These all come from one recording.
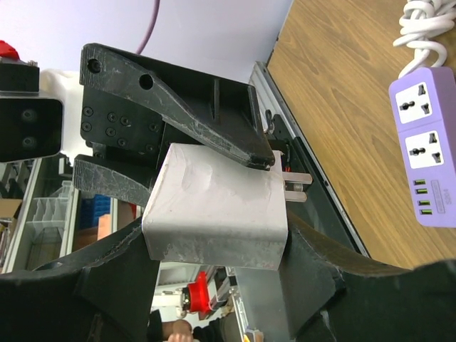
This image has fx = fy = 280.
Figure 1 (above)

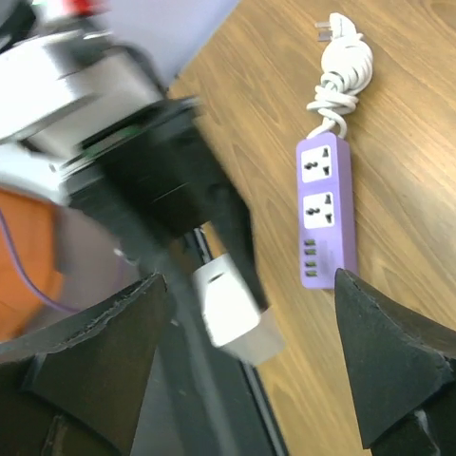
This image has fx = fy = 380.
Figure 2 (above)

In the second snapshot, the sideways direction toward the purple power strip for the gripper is right.
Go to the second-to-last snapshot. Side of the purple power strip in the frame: right.
